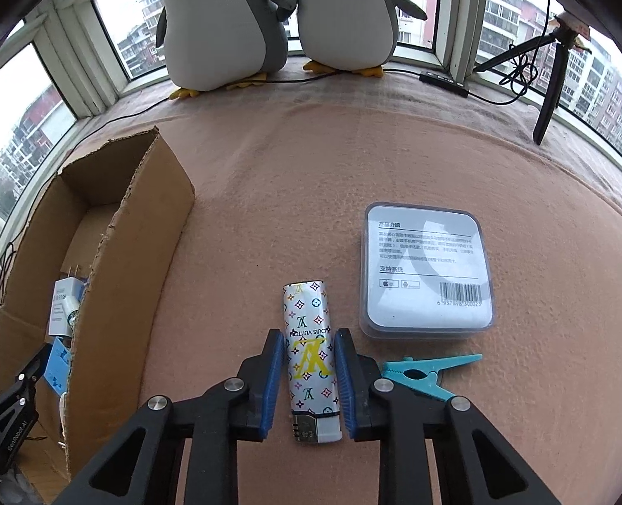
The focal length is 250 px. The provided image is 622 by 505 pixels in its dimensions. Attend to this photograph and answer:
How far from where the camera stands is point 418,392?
9.9cm

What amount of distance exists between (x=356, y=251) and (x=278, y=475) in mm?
134

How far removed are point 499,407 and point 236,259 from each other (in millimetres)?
183

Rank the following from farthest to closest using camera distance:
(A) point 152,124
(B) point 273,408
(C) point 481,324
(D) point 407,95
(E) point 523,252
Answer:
(A) point 152,124 → (D) point 407,95 → (E) point 523,252 → (C) point 481,324 → (B) point 273,408

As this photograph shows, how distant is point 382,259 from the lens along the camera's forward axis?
0.384 feet

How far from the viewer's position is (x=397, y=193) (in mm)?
166

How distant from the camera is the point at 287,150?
196 millimetres

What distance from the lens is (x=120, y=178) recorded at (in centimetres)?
16.4

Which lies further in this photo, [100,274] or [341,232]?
[341,232]

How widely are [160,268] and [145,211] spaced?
0.128ft

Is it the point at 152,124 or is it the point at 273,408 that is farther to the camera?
the point at 152,124

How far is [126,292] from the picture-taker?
106 millimetres

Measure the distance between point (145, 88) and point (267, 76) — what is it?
12.94 inches

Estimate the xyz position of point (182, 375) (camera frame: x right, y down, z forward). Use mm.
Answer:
(-74, 69, 120)

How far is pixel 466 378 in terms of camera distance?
0.348 feet

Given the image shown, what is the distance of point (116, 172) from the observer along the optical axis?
159mm

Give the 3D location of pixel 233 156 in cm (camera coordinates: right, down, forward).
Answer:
(-6.6, -8.3, 20.1)

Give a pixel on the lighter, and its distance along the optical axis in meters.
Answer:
(312, 356), 0.104 meters
